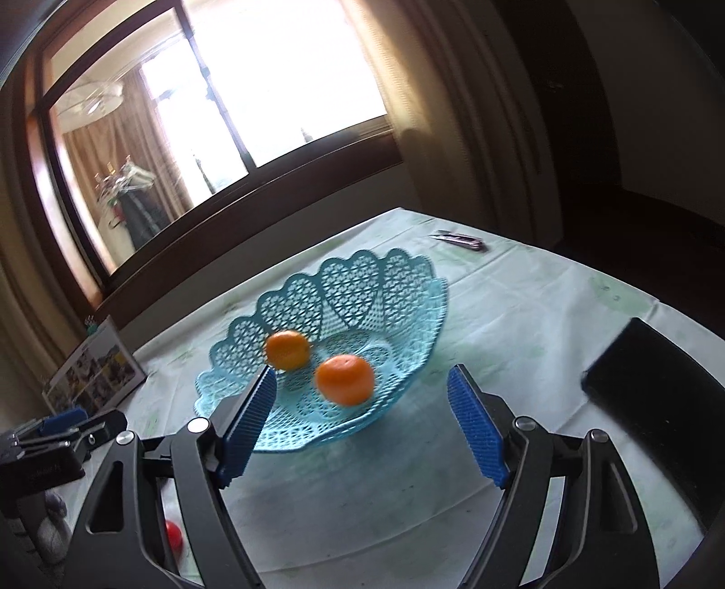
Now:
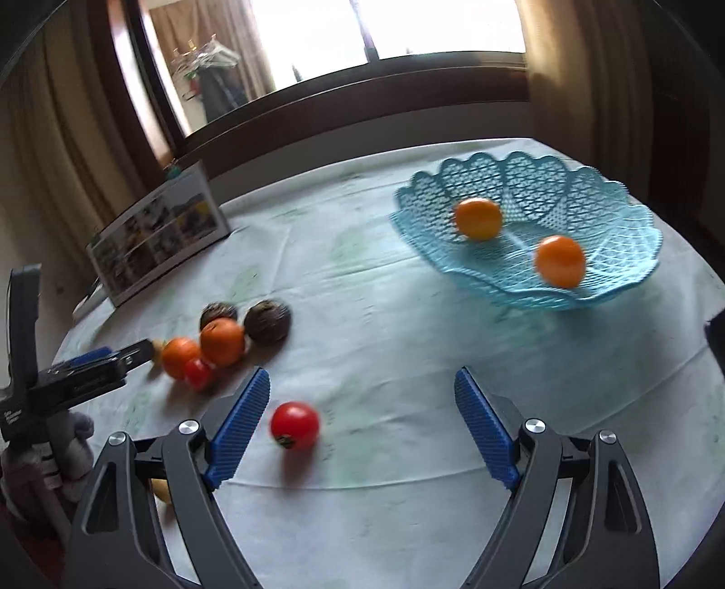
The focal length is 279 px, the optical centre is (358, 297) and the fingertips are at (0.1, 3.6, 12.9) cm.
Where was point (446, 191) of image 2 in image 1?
[265, 327]
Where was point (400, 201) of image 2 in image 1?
[215, 356]
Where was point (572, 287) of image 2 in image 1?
[365, 400]
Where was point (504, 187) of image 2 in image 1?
[322, 301]
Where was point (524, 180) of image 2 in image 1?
[340, 286]
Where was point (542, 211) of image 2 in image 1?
[361, 313]
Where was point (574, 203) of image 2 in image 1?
[389, 293]
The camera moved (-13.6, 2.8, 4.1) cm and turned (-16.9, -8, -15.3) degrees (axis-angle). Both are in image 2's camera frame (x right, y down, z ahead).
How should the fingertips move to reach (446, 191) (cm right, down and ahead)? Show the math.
In image 1: (265, 327)
Lens distortion: too large to triangulate
Depth by eye ≈ 24.6 cm
Right of the camera ≈ 8.4 cm
Down from the camera ≈ -10.2 cm
Offset = (right, down, depth) - fingertips = (8.4, -10.2, 24.6) - (0.1, 3.6, 12.9) = (8.3, -13.8, 11.7) cm
Between the fingers? no
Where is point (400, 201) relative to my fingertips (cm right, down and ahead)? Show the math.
In image 1: (215, 356)
Lens distortion: too large to triangulate
Depth by eye ≈ 21.3 cm
Right of the camera ≈ 3.4 cm
Down from the camera ≈ -7.7 cm
Offset = (right, down, depth) - fingertips = (3.4, -7.7, 21.3) - (0.1, 3.6, 12.9) = (3.3, -11.3, 8.4) cm
Between the fingers? no
